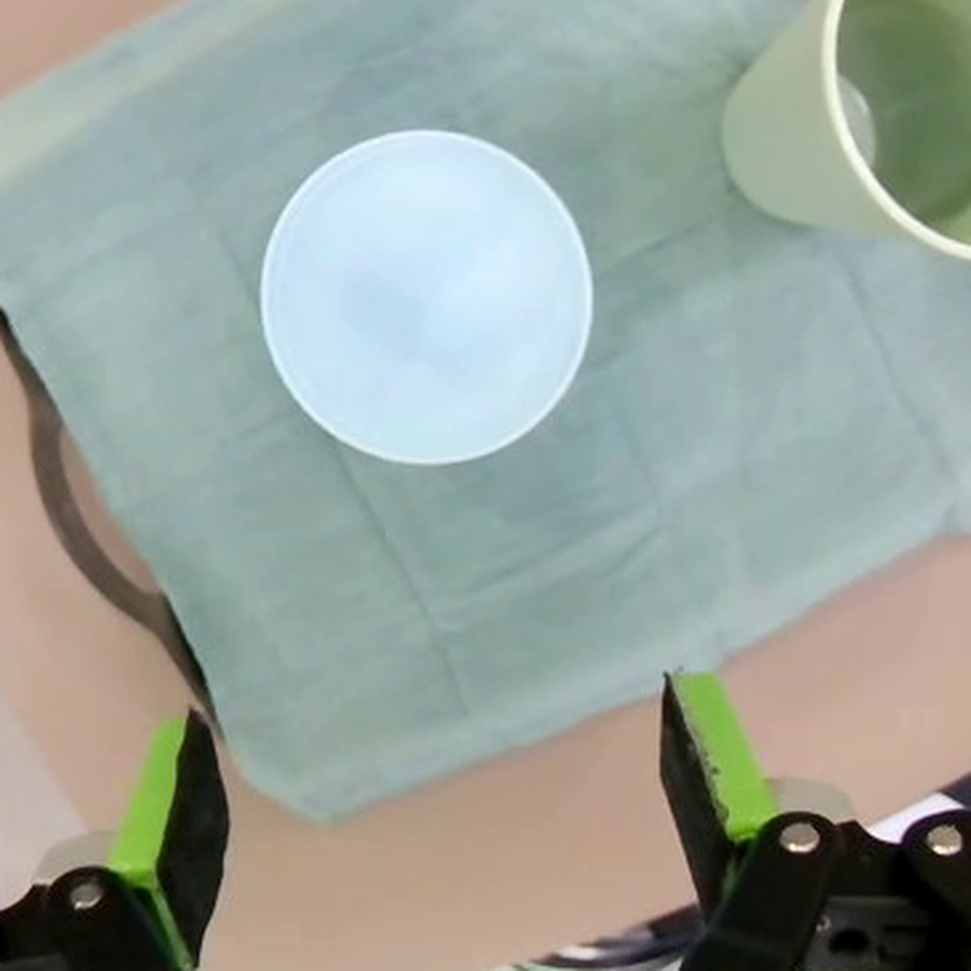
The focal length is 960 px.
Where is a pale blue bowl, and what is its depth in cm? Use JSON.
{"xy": [424, 272], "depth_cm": 35.4}
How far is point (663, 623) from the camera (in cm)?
40.1
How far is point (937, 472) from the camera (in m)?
0.38
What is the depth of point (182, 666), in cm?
41.1
